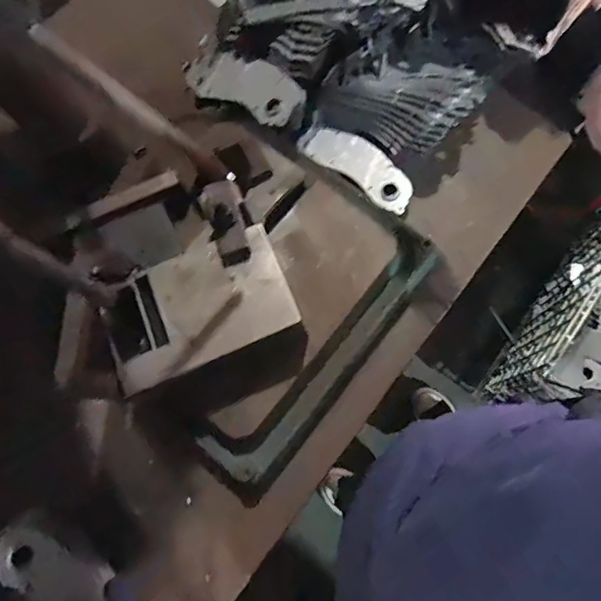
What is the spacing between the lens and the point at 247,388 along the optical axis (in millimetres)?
609

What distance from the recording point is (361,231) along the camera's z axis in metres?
0.58

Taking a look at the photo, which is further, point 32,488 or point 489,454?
point 32,488

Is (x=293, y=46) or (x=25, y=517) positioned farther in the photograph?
(x=293, y=46)

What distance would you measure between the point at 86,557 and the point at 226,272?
0.33 m

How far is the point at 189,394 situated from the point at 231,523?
16.1 cm

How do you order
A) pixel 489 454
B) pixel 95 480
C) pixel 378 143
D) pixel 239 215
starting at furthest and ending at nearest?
1. pixel 378 143
2. pixel 95 480
3. pixel 239 215
4. pixel 489 454

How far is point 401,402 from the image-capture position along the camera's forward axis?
0.64 metres

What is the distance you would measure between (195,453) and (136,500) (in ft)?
0.26

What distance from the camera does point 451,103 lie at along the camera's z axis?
0.60 metres

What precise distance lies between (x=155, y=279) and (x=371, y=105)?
36.8 centimetres

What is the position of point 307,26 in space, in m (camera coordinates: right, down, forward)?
(0.011, -0.356, 0.614)

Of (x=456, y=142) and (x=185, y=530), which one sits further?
(x=456, y=142)

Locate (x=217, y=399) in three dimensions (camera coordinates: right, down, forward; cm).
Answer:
(-9.8, 12.0, 61.4)

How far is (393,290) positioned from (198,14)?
0.63 metres

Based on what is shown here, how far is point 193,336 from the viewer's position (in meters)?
0.50

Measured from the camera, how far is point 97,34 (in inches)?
30.69

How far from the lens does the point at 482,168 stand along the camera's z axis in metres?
0.65

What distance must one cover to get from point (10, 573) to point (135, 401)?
19.8 cm

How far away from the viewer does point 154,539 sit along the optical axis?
0.58 metres

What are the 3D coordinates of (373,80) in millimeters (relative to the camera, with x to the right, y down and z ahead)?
(101, -302, 643)

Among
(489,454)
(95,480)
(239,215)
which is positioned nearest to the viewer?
(489,454)

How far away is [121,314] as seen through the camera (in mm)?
502
